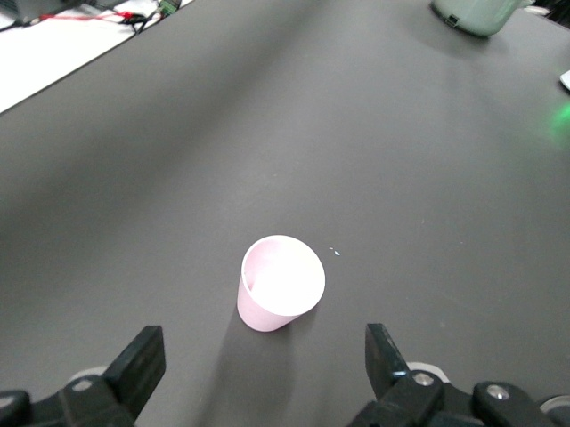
how far do the fingers have to go forward to get to the cup at pixel <280, 295>

about 206 millimetres

am I lined up on the cup at pixel <280, 295> to within 20 millimetres

no

